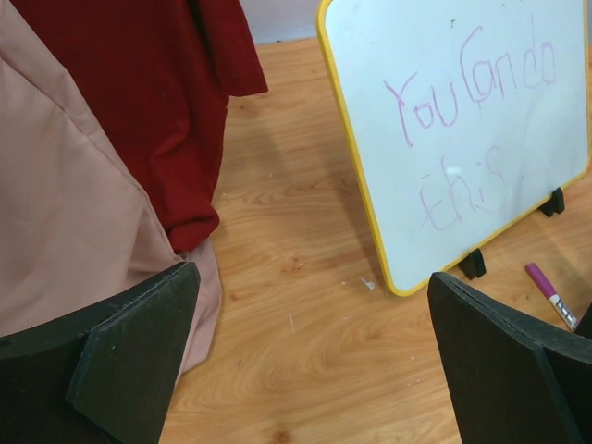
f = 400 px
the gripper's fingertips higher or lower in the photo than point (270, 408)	higher
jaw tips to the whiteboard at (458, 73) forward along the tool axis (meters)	0.267
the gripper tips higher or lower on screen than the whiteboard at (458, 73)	lower
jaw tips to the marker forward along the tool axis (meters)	0.157
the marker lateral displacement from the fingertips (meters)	right 0.250
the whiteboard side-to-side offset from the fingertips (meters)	right 0.130
